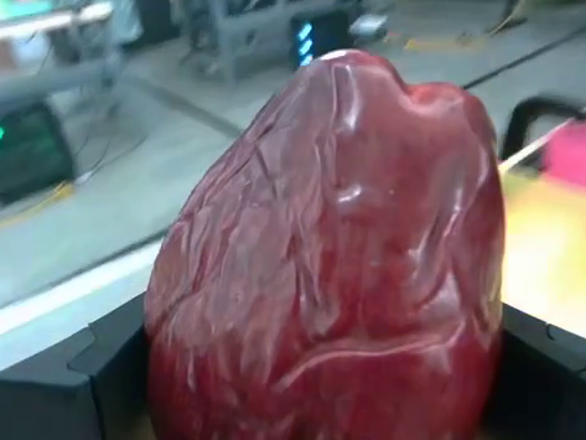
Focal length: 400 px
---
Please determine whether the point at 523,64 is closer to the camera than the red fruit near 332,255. no
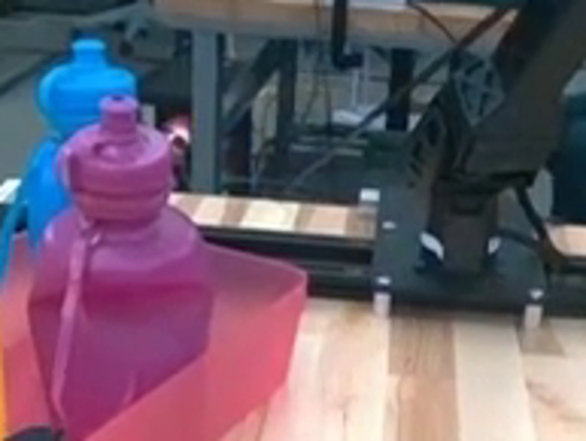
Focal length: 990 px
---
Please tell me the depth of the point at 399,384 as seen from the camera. 0.60 m
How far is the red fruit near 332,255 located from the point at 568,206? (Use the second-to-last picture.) 0.36 m
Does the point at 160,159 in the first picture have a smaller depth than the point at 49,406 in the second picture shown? no
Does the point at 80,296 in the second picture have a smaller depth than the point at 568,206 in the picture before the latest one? no
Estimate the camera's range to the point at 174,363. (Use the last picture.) 0.48 m
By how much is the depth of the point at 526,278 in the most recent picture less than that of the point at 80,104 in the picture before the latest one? 2.41 m
